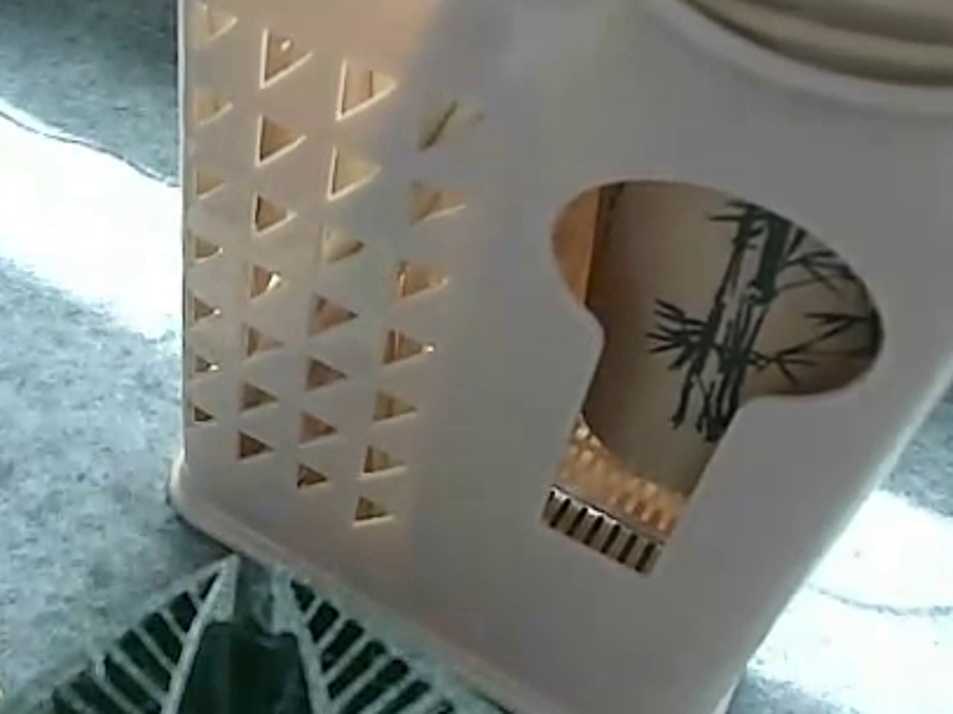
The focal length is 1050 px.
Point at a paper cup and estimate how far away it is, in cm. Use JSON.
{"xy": [722, 305], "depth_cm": 15.9}
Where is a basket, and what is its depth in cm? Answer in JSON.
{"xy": [394, 347], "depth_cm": 19.5}
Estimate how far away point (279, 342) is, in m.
0.212
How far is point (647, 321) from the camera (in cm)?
17.0
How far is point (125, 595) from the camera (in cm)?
24.2
